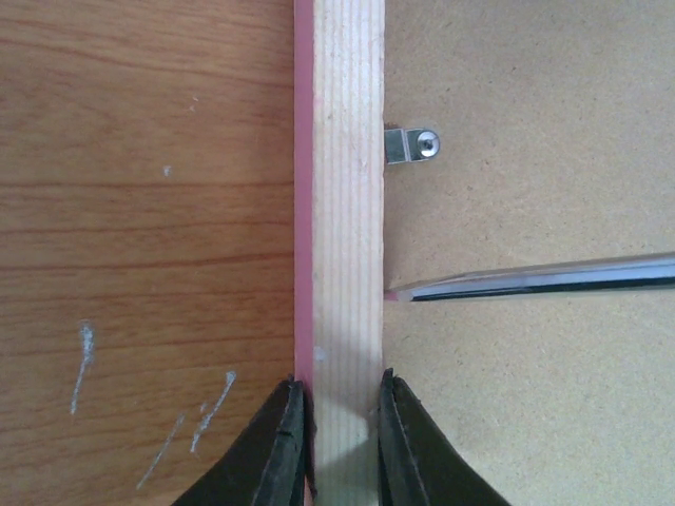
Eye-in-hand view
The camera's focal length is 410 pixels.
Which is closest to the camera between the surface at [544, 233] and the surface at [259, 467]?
In the comparison between the surface at [544, 233] and the surface at [259, 467], the closer to the camera is the surface at [259, 467].
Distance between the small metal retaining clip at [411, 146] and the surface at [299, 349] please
In the real scene, the small metal retaining clip at [411, 146] and the surface at [299, 349] are separated by 6 centimetres, point to point.
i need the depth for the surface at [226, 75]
The image puts the surface at [226, 75] at a depth of 9 centimetres.
